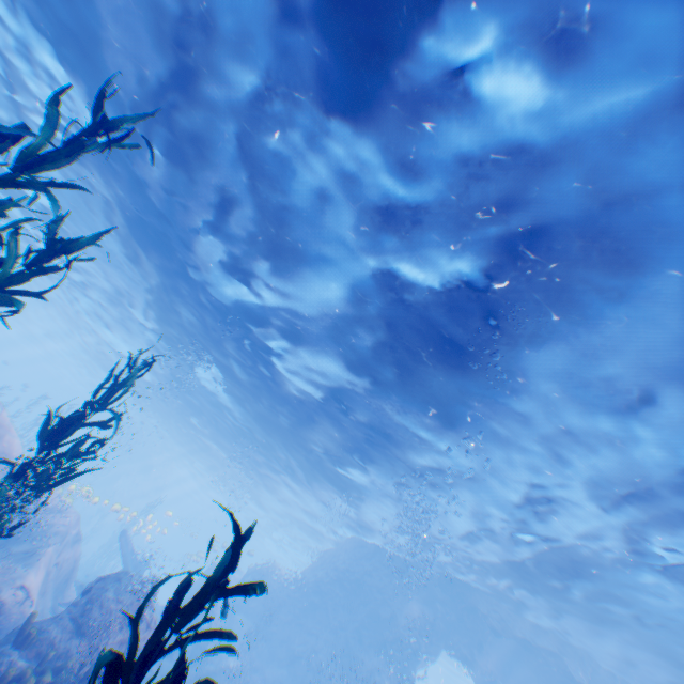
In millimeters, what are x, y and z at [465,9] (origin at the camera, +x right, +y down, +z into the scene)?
(1802, -4860, 4992)

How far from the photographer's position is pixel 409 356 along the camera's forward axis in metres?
10.2

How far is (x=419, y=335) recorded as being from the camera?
949 centimetres

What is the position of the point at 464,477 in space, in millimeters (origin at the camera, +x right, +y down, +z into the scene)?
(4579, 5059, 12797)

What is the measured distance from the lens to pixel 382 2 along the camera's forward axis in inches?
214

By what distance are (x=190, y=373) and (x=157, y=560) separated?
7919 centimetres

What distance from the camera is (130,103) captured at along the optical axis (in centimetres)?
977

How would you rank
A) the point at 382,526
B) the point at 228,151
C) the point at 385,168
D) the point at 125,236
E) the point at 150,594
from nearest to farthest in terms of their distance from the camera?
the point at 150,594 → the point at 385,168 → the point at 228,151 → the point at 125,236 → the point at 382,526

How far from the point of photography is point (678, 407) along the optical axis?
22.9 feet

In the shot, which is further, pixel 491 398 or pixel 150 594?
pixel 491 398

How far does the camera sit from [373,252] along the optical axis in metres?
8.57

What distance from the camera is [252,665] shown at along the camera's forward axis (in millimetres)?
20438

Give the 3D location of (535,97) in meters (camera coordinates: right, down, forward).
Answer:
(2.94, -3.70, 5.19)

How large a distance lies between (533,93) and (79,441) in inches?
334

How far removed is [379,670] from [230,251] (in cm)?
2375

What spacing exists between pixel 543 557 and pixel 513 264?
500 inches

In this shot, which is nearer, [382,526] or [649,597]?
[649,597]

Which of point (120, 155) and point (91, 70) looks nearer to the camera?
point (91, 70)

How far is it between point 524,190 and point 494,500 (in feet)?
36.6

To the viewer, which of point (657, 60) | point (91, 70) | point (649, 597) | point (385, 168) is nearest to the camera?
point (657, 60)

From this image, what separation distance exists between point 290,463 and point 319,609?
9.71 metres

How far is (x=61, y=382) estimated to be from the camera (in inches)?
2724

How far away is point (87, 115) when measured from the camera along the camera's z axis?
11.2 metres
